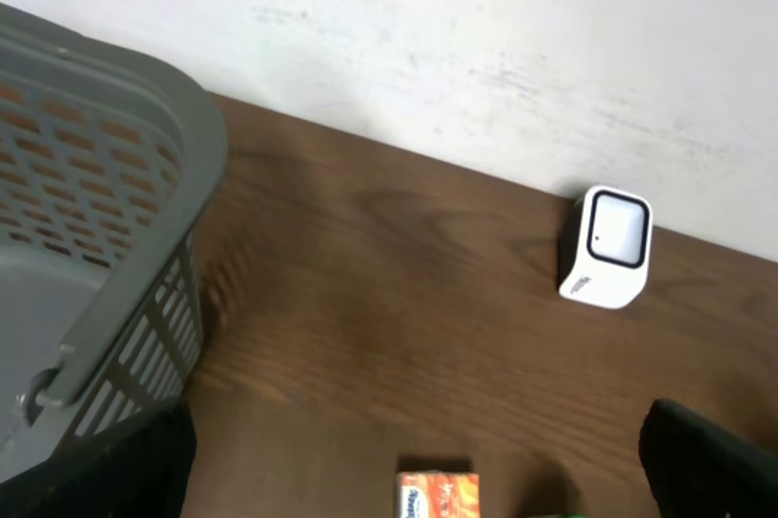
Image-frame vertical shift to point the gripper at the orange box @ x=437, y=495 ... Down.
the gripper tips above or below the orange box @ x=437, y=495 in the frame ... Above.
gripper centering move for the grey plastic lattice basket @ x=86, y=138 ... Left by 0.212 metres, up by 0.008 metres.
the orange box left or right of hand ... Right.
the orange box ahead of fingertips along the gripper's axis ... 0.202 metres.
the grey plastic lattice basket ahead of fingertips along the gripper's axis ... 0.234 metres.
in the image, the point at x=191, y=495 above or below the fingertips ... Below.
